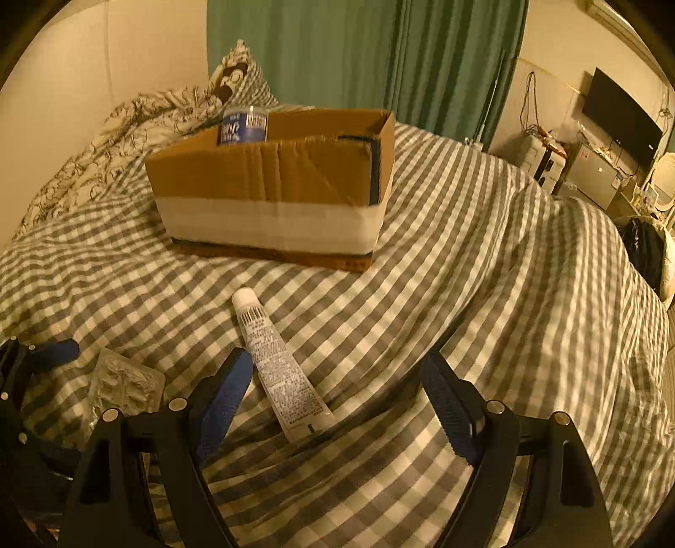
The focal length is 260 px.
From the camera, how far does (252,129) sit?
255mm

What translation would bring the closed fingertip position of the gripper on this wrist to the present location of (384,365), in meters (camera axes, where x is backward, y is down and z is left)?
(-0.049, 0.023, -0.033)

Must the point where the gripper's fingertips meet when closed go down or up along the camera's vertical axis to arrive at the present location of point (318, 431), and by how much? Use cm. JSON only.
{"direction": "down", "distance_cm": 5.6}

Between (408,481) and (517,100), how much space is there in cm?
217.3

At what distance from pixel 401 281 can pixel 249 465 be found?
0.195m

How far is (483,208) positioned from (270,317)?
304 millimetres

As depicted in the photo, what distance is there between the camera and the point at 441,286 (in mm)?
229

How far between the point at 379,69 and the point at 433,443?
213.7 centimetres

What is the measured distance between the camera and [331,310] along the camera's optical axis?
20.2 centimetres

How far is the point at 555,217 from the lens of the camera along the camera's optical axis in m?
0.274

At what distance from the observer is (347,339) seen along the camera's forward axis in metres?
0.189

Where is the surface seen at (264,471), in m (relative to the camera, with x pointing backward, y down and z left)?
(-0.126, 0.117, 0.045)

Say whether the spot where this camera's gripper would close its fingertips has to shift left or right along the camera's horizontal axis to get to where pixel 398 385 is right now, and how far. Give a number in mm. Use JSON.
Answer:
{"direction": "right", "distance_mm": 41}

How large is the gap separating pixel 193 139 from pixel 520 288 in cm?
38.2

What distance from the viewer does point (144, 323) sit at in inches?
6.66

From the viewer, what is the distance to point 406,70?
1489 millimetres

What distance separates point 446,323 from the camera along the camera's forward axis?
0.197 meters

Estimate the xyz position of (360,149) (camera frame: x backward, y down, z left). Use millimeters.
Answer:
(-144, -81, -14)

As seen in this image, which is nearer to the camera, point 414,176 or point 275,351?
point 275,351

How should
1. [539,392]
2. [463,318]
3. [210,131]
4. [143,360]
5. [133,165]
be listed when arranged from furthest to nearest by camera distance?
[133,165]
[210,131]
[463,318]
[143,360]
[539,392]

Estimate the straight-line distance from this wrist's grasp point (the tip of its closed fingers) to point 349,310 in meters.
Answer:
0.078

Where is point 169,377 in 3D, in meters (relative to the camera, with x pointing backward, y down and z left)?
(-0.158, 0.072, 0.127)

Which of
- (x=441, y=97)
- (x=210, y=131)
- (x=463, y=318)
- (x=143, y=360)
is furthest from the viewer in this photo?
(x=441, y=97)

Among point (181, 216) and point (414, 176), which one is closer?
point (181, 216)

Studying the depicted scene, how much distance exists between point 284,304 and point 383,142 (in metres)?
0.140

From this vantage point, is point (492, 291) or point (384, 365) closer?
point (384, 365)

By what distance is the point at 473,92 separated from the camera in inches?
53.91
